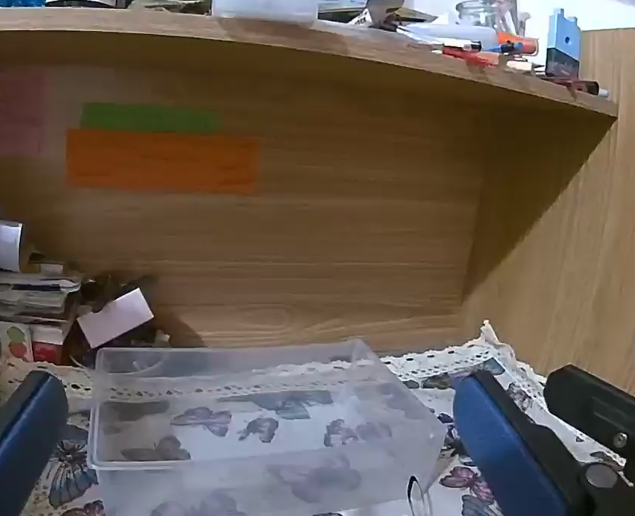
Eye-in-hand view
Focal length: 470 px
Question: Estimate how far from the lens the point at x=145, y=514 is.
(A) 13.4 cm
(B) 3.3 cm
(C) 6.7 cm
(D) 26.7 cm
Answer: D

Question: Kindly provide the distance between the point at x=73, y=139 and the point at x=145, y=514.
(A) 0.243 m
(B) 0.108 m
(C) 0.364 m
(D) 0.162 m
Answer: C

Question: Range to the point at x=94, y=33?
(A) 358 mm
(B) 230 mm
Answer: B

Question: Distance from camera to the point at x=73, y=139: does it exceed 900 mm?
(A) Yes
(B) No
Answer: B

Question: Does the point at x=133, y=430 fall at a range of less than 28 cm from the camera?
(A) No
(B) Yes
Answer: A

